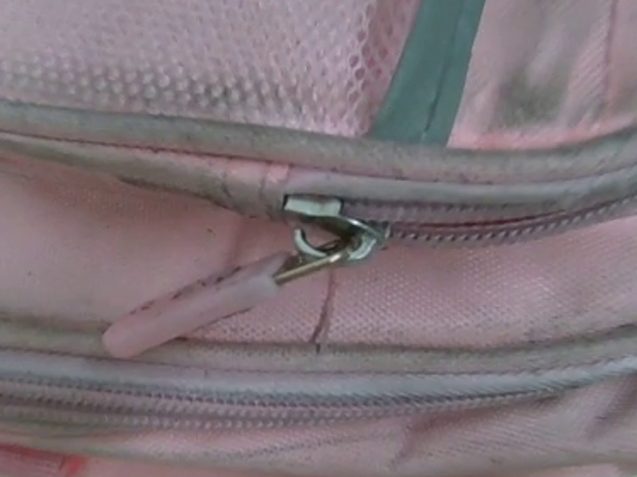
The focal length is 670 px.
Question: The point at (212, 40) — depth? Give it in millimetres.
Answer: Around 90 mm.

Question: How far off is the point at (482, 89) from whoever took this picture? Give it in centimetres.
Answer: Maybe 8.1 cm.

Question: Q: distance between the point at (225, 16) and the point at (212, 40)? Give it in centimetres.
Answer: They're about 0.4 cm apart.

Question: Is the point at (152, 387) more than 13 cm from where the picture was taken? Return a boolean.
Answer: false

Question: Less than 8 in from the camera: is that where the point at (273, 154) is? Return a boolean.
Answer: true

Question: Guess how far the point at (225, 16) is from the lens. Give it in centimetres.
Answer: Roughly 9.1 cm.

